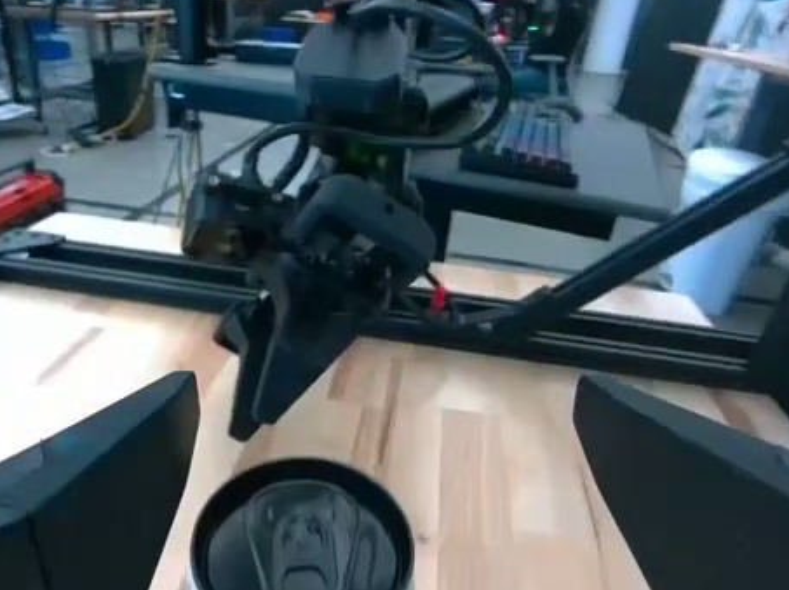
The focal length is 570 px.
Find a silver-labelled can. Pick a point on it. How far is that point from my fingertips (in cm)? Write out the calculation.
Where the fingertips would meet: at (389, 398), depth ≈ 11.0 cm
Silver-labelled can: at (303, 538), depth ≈ 14.0 cm
Ahead = object depth - fingertip depth = 14.0 - 11.0 = 3.0 cm
Right of the fingertips ≈ -1.8 cm
Down from the fingertips ≈ 4.0 cm
Total distance = √(ahead² + right² + down²) = √(3.0² + (-1.8)² + 4.0²) = 5.3 cm
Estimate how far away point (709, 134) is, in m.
3.452
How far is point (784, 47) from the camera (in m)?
2.184
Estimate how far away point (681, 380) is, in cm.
47.3
